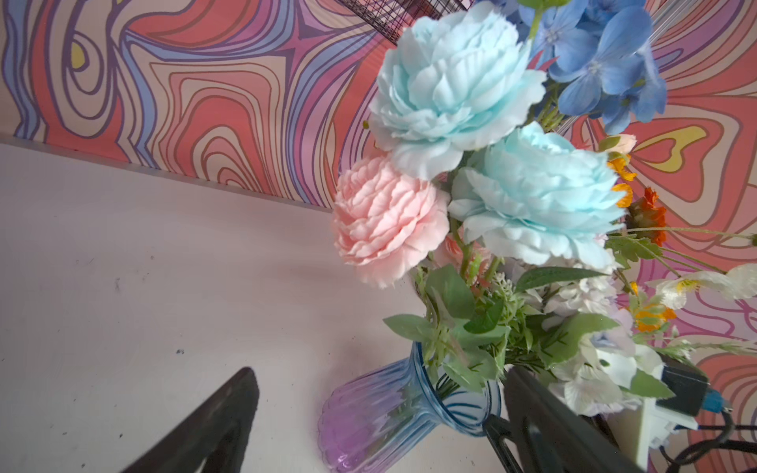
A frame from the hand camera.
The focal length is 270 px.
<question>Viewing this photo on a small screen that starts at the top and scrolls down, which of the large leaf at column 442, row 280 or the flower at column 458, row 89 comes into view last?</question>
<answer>the large leaf</answer>
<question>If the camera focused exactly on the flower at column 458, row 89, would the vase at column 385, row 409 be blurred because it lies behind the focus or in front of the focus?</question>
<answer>behind the focus</answer>
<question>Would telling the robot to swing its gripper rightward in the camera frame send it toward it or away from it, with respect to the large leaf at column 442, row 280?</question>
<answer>toward it</answer>
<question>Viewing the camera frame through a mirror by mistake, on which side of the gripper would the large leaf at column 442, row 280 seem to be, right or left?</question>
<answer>left</answer>
